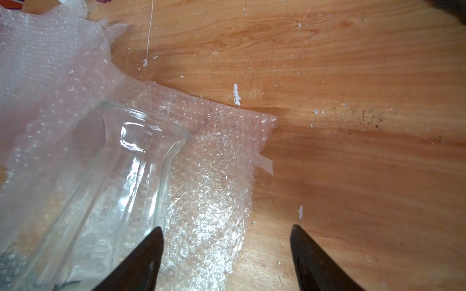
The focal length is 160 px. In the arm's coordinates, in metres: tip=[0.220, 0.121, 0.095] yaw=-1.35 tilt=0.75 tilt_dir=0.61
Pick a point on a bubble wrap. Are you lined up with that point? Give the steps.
Bubble wrap: at (212, 211)
Where the gripper would land if lowered straight down: (255, 211)
Offset right in the image ~ -0.050 m
Offset up in the image ~ -0.002 m
Image right, in the arm's axes = (cos(yaw), sin(yaw)) = (cos(-1.35), sin(-1.35)) = (0.219, -0.976)
Image up, in the arm's axes = (-sin(yaw), cos(yaw)) = (0.976, 0.219)
Move = offset right * image right + offset up * image up = -0.050 * (0.219, -0.976) + (-0.002) * (0.976, 0.219) = (-0.013, 0.048) m
Target = tip + move = (0.220, 0.121) + (-0.013, 0.048) = (0.207, 0.169) m
Length of the move = sqrt((-0.013)**2 + 0.048**2) = 0.050 m
Lined up (within 0.02 m)? 0.050 >= 0.02, so no
